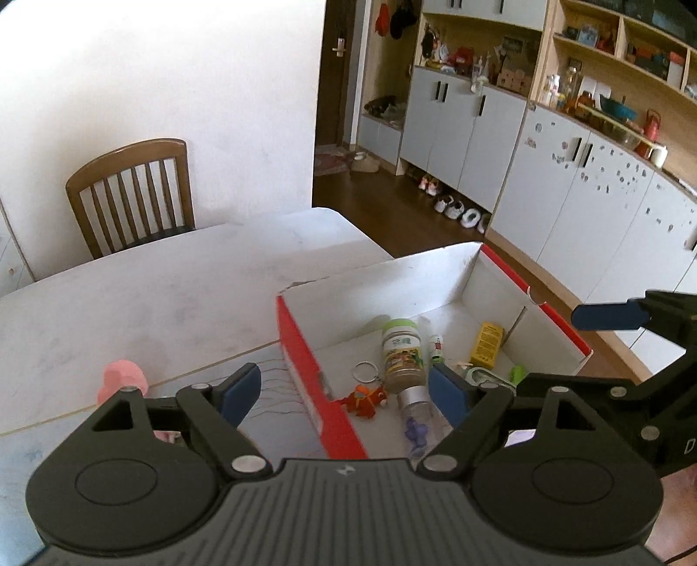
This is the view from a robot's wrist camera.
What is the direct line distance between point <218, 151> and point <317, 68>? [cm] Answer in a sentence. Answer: From point <218, 151> to point <317, 68> it is 49.5 cm.
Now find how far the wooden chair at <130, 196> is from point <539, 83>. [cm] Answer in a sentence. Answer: The real-world distance between point <539, 83> and the wooden chair at <130, 196> is approximately 207.2 cm.
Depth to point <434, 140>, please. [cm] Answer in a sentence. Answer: From the lens, point <434, 140> is about 213.3 cm away.
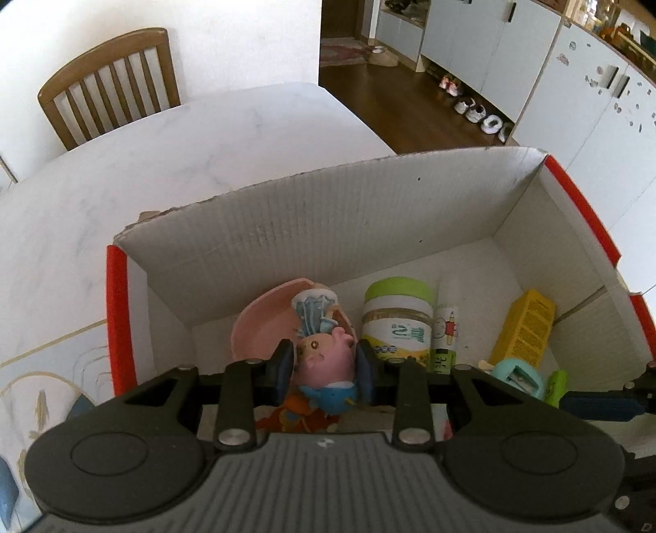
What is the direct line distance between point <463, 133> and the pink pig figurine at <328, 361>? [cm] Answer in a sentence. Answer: From point <463, 133> to the pink pig figurine at <328, 361> it is 191.4 cm.
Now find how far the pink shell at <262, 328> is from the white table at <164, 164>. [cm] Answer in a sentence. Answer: The real-world distance between the white table at <164, 164> and the pink shell at <262, 328> is approximately 23.0 cm.
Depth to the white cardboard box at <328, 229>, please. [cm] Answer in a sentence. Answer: From the lens, the white cardboard box at <328, 229> is about 17.1 cm away.
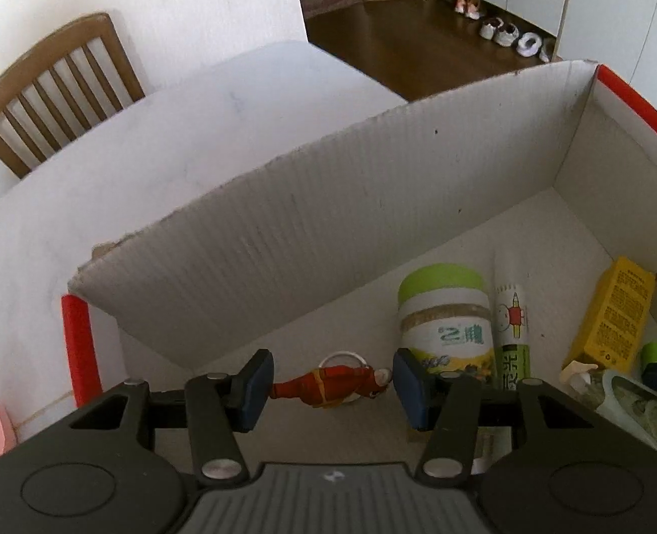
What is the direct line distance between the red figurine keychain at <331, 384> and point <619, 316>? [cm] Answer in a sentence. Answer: From the red figurine keychain at <331, 384> to point <619, 316> it is 15.4 cm.
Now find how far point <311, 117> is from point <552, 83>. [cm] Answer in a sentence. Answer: The real-world distance between point <552, 83> and point <311, 117> is approximately 20.2 cm.
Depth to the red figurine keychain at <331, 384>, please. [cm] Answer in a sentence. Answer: From the lens, the red figurine keychain at <331, 384> is about 14.3 cm away.
